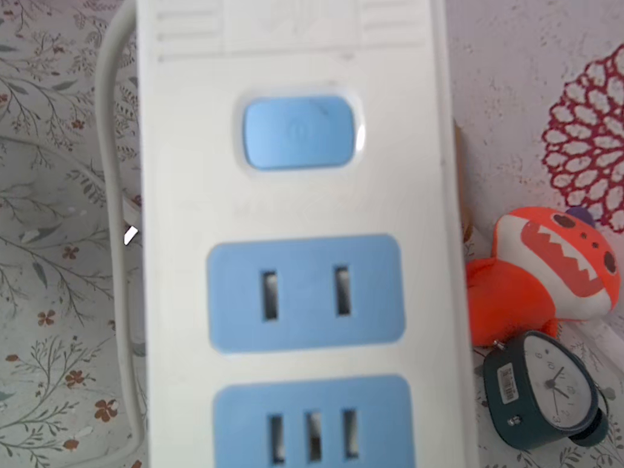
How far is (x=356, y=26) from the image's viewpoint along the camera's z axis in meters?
0.077

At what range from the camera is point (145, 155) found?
0.246 feet

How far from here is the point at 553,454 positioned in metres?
0.360

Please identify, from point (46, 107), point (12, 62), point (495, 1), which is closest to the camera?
point (495, 1)

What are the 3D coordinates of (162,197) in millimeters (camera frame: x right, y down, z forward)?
(-26, -6, 74)

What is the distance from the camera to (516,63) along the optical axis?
1.449 ft

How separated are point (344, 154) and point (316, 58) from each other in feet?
0.056

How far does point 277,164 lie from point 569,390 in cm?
38.4

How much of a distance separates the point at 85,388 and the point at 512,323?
0.379 m

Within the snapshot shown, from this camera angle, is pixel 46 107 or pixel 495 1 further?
pixel 46 107

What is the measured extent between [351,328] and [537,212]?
1.380 ft

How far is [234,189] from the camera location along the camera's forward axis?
7.5 centimetres

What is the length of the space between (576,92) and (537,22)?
7.7cm

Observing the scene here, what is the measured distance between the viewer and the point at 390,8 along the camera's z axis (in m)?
0.077

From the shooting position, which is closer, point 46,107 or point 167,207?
point 167,207

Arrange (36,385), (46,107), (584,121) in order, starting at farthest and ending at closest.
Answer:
(46,107) > (584,121) > (36,385)

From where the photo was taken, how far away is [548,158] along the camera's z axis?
449 mm

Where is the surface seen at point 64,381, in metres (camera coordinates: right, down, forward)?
(-0.195, 0.110, 0.322)

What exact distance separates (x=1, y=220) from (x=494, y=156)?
1.752 ft

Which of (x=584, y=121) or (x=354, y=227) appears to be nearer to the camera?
(x=354, y=227)

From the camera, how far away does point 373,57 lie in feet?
0.251

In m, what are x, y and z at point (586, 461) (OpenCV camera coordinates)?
(0.260, 0.200, 0.363)

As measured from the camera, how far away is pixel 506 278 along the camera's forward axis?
39.0 cm
